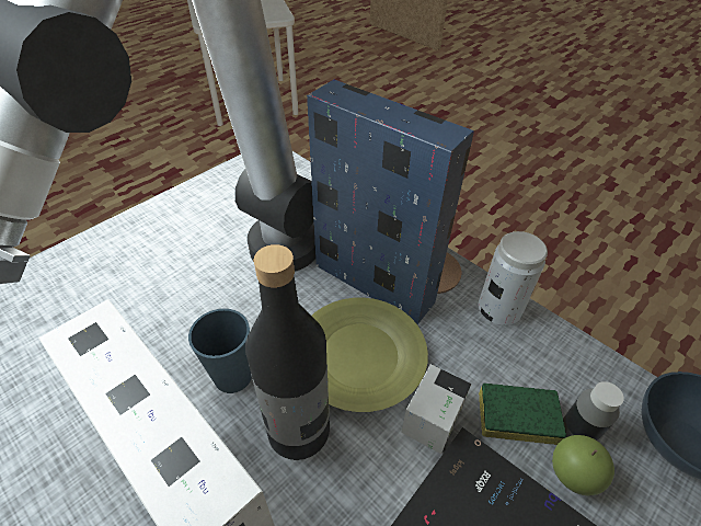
Work out how far the bottle at pixel (288, 361) is from the camera's viewpoint. Answer: 42.1 centimeters
Is pixel (130, 385) out past 64 centimeters from the camera? True or false? Answer: false
Give me the range from the camera to the box at pixel (435, 408). Answer: 54.4 centimeters
Please report how much more distance separates the camera from pixel (52, 192) than from the cup at pixel (221, 340). Answer: 137.2 centimeters
Given 33 centimeters, is the plate at pixel (370, 354) nearer the camera than that? True or false? Answer: false
How far off is pixel (282, 351) from whoever took this picture? Answer: 41.6 centimeters
